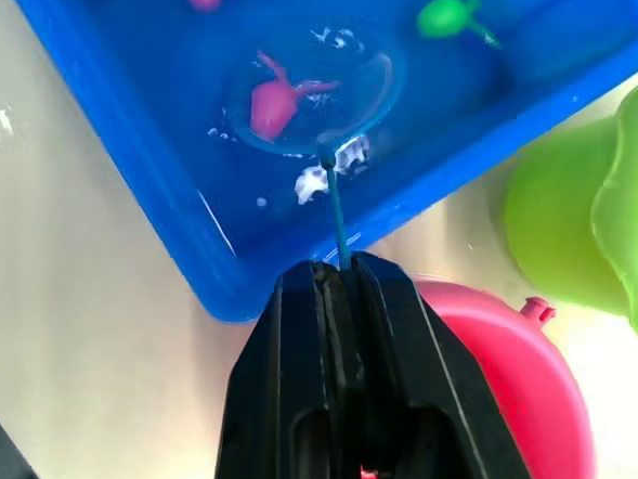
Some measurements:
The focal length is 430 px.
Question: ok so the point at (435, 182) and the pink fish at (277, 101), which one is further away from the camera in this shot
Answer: The more distant is the pink fish at (277, 101).

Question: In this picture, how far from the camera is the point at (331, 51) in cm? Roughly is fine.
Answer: Around 19 cm.

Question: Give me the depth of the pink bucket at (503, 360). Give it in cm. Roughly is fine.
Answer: It's roughly 15 cm from the lens.

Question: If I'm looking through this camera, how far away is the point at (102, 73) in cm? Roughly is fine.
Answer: 14 cm from the camera.

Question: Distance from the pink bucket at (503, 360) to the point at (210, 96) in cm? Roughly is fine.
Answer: That's roughly 16 cm.

